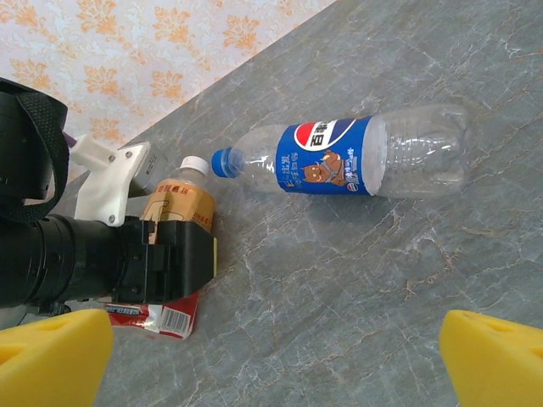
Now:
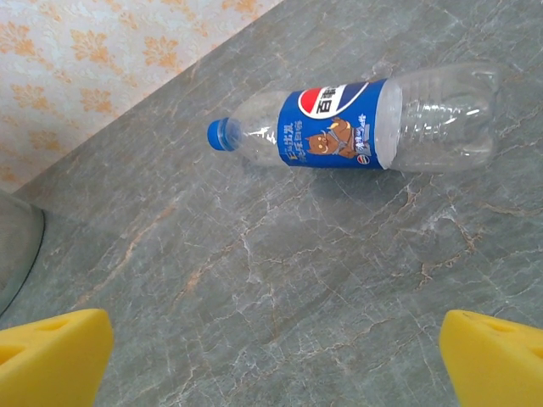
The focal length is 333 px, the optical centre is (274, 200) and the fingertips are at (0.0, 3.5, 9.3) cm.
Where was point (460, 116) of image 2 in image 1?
[437, 149]
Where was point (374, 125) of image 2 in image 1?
[361, 157]
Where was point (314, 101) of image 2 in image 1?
[308, 135]
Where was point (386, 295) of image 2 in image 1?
[375, 309]
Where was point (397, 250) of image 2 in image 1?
[384, 268]
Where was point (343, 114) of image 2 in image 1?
[333, 147]
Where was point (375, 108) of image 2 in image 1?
[361, 142]
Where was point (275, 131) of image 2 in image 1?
[273, 161]
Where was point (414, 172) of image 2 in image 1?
[398, 198]
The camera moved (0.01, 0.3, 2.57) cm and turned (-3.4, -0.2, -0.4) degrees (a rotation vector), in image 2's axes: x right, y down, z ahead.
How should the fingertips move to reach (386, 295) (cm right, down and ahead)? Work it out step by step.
In image 1: (375, 309)
Lens distortion: small
With the camera's turn undone = (375, 309) rotated by (3.4, 0.2, 0.4) degrees = (374, 288)
Parallax in x = 374 − 386 = -12 px
Pixels from centre = 374 − 274 = 100 px
Depth = (focal length × move right − pixels from centre × move ahead) / parallax = (333 × 0.01 − 100 × 2.57) / (-12) = (3.33 − 257) / (-12) = -253.67 / (-12) = 21.1 cm
Right of the camera = (x − centre x) × depth / focal length = (386 − 274) × 21.1 / 333 = 7.1 cm
Down from the camera = (y − centre y) × depth / focal length = (295 − 200) × 21.1 / 333 = 6.0 cm
From the fingertips = (right, down, depth) − fingertips = (7.1, 6.0, 21.1) − (0.0, 3.5, 9.3) = (7.1, 2.5, 11.8) cm
Between the fingers? no
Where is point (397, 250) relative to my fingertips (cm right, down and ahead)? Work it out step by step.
In image 1: (384, 268)
Lens distortion: small
With the camera's turn undone = (384, 268) rotated by (3.4, 0.2, 0.4) degrees = (384, 248)
Parallax in x = 384 − 397 = -13 px
Pixels from centre = 384 − 274 = 110 px
Depth = (focal length × move right − pixels from centre × move ahead) / parallax = (333 × 0.01 − 110 × 2.57) / (-13) = (3.33 − 282.7) / (-13) = -279.37 / (-13) = 21.5 cm
Right of the camera = (x − centre x) × depth / focal length = (397 − 274) × 21.5 / 333 = 7.9 cm
Down from the camera = (y − centre y) × depth / focal length = (250 − 200) × 21.5 / 333 = 3.2 cm
From the fingertips = (right, down, depth) − fingertips = (7.9, 3.2, 21.5) − (0.0, 3.5, 9.3) = (7.9, -0.3, 12.2) cm
Between the fingers? no
